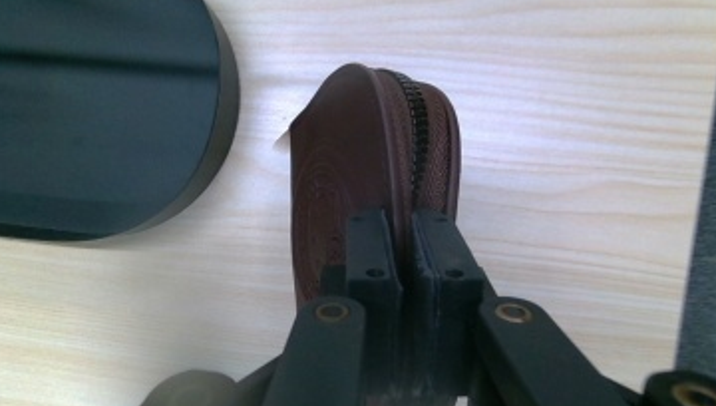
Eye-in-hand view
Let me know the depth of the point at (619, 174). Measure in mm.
226 mm

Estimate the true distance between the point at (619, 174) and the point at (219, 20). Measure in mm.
220 mm

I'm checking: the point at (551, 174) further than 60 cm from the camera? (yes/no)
no

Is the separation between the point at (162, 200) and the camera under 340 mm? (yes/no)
yes

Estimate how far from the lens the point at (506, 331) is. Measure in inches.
2.6 in

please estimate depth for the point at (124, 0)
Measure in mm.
226 mm

